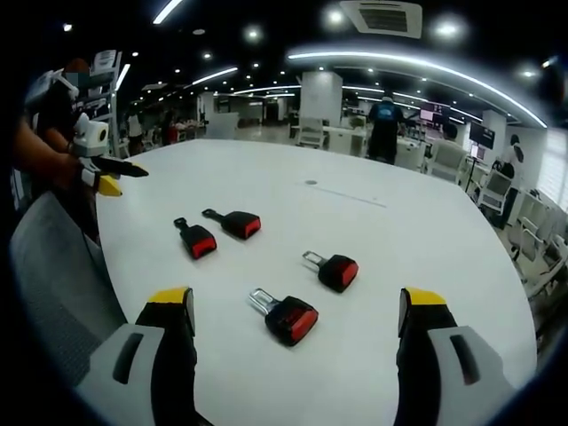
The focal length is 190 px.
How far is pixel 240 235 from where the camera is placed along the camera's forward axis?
0.352 meters

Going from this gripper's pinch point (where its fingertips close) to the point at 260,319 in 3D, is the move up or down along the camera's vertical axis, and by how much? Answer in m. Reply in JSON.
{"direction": "down", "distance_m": 0.077}

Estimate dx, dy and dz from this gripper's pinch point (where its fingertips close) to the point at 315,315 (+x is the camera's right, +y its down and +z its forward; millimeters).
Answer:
(27, 62, 69)

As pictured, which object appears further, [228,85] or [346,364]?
[228,85]

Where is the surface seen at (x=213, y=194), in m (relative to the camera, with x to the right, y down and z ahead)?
(-0.231, -0.048, 0.538)

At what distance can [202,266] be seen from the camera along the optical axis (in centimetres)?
28.2

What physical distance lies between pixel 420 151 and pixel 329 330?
9.850 feet

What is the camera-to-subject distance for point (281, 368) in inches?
5.90

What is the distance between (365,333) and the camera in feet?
0.621

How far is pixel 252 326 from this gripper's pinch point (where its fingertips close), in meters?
0.121

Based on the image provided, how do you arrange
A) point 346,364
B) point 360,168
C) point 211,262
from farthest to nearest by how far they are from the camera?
point 360,168
point 211,262
point 346,364

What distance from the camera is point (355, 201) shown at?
0.556 m

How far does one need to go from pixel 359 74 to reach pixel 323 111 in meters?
1.470

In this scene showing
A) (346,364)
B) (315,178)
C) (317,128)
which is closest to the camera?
(346,364)

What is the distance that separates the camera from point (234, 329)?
0.190m

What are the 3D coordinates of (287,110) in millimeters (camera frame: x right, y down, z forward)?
(-70, -2961, 5021)

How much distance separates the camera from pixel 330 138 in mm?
2683

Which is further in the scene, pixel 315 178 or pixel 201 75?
pixel 201 75

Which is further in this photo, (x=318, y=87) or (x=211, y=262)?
(x=318, y=87)

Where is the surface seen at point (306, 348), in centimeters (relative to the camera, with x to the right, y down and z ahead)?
(2.0, 16.0, 17.5)

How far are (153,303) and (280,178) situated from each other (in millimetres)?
635

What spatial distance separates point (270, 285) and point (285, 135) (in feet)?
15.653

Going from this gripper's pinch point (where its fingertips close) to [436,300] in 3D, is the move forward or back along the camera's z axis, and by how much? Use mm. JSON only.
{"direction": "back", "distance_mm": 59}

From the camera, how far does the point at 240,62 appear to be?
3679 millimetres

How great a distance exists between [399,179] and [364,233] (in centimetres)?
62.3

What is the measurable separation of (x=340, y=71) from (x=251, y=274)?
16.540 ft

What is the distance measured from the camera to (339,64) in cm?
333.1
